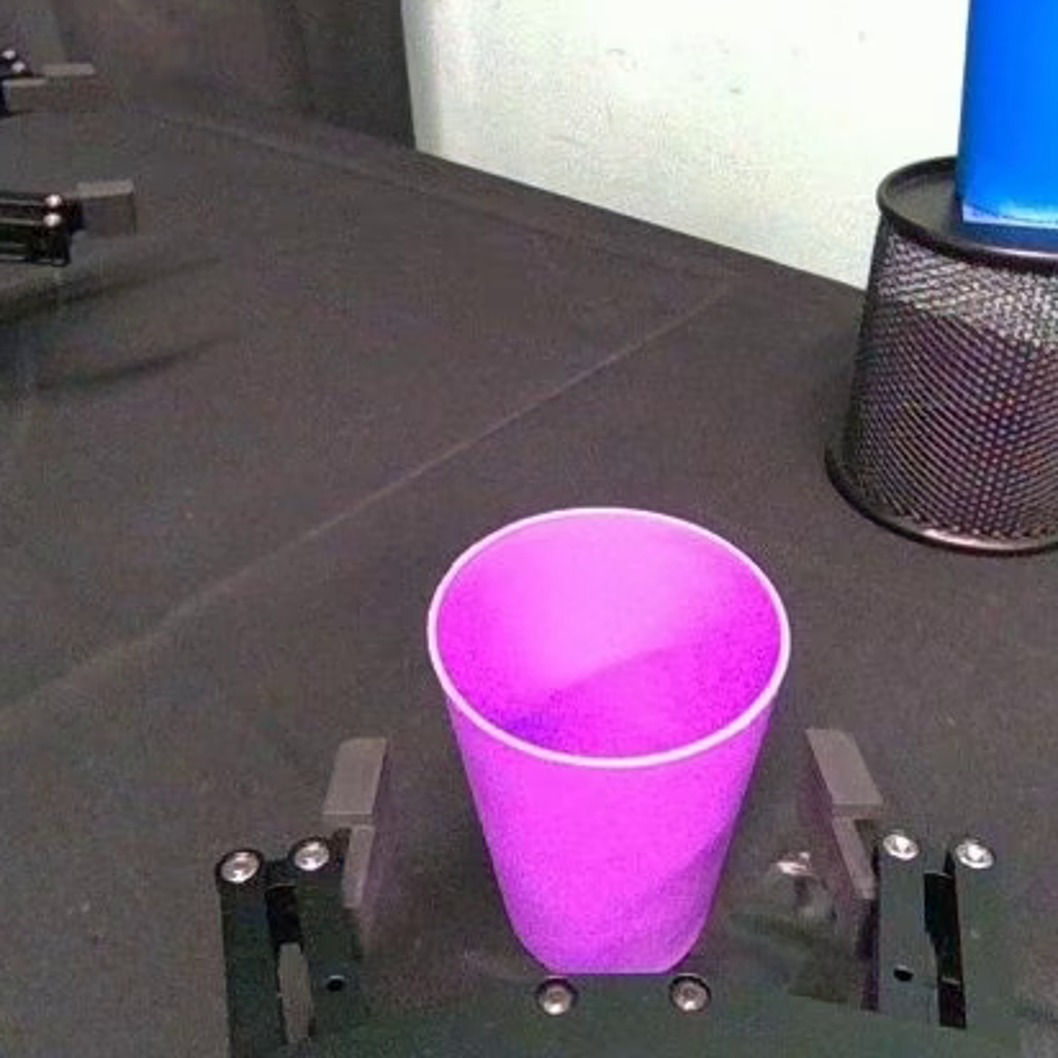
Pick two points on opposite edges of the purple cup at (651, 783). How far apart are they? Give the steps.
Actual span ≈ 8.9 cm
Opposite edges: (569, 508), (697, 934)
Span in the image = √((697 - 569)² + (934 - 508)²) = 445 px
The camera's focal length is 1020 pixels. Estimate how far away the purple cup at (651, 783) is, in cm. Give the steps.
Distance from the camera = focal length · actual span / span in the image = 1020 · 8.9 / 445 = 20.4 cm
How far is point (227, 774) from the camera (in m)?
0.25
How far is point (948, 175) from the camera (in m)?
0.32
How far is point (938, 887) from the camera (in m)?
0.14
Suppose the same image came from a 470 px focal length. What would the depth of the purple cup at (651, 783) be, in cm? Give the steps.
Distance from the camera = focal length · actual span / span in the image = 470 · 8.9 / 445 = 9.4 cm
